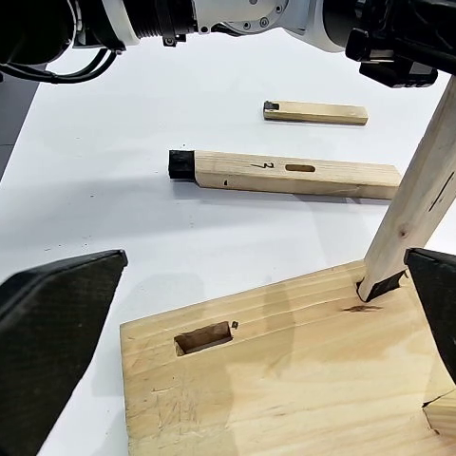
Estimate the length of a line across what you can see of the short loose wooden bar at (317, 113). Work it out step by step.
Real span ≈ 13.5 cm
Edge pixels: (263, 110), (367, 116)
Apparent span = √((367 − 263)² + (116 − 110)²) = 104 px
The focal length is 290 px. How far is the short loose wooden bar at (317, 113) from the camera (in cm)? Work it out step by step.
Distance from the camera = focal length × real span / apparent span = 290 × 13.5 / 104 = 37.6 cm
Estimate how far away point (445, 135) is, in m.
0.141
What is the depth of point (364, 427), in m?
0.171
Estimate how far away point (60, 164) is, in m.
0.297
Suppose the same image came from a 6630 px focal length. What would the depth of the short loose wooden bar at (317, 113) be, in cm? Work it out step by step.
Distance from the camera = focal length × real span / apparent span = 6630 × 13.5 / 104 = 860.6 cm
